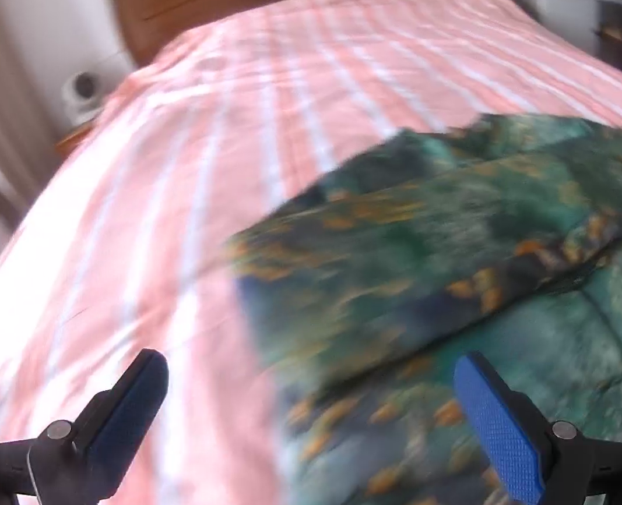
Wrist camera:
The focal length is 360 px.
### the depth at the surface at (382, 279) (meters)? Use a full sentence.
The distance between the lens and the surface at (382, 279) is 0.274 m.

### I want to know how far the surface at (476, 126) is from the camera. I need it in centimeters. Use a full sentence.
The surface at (476, 126) has a depth from the camera of 46.0 cm.

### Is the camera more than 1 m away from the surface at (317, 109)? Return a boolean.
false

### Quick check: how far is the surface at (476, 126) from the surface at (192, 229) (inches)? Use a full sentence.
Measured point to point, the surface at (476, 126) and the surface at (192, 229) are 16.8 in apart.

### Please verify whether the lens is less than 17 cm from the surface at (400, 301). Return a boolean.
false

